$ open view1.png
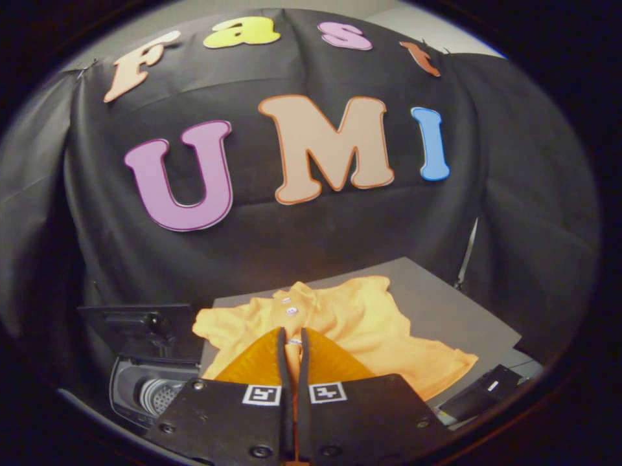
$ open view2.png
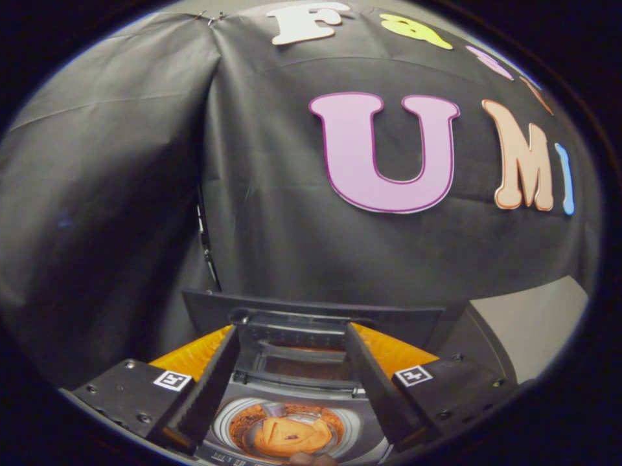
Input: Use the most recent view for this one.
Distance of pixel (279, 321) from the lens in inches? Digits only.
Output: 9.0
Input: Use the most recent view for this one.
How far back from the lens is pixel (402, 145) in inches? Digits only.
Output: 13.9
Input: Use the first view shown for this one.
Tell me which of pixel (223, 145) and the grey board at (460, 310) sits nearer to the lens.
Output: grey board at (460, 310)
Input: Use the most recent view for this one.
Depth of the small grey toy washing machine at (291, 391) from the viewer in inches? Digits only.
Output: 10.6
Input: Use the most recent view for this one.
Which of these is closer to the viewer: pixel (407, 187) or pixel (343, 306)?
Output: pixel (343, 306)
